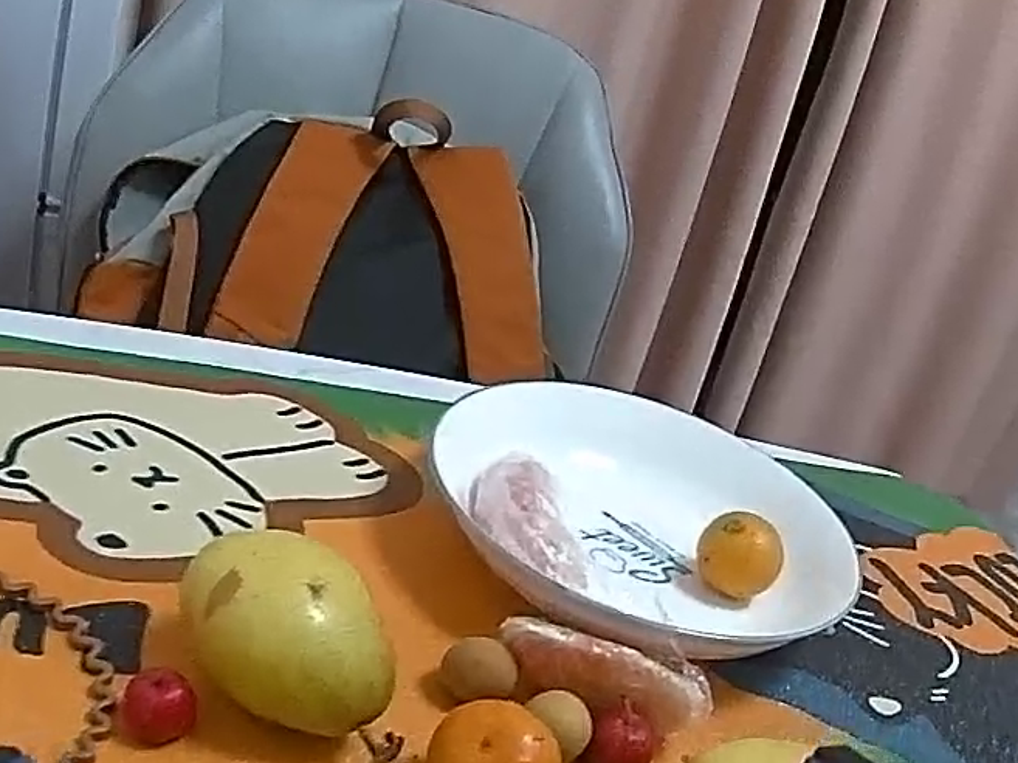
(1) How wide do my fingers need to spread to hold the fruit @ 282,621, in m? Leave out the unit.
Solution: 0.059
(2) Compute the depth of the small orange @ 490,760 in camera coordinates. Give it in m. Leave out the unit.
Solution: 0.354
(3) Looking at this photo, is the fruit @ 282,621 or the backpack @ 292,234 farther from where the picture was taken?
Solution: backpack
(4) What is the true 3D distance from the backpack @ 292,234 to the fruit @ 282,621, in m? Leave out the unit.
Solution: 0.535
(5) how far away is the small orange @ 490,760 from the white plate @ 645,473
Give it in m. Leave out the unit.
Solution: 0.255
